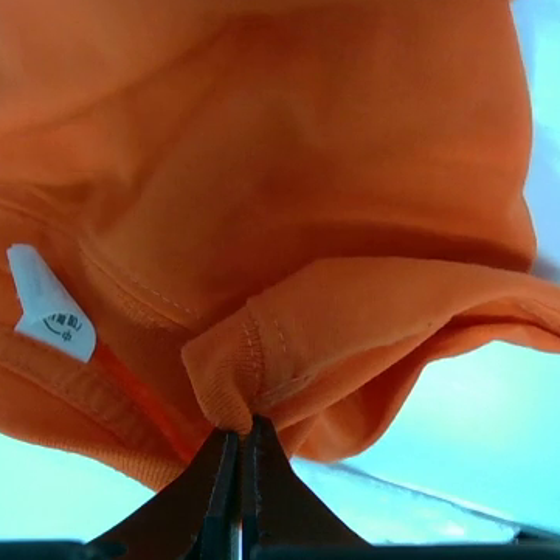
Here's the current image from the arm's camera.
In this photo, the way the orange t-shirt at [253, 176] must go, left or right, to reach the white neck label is left.
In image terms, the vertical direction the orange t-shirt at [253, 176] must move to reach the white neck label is down.
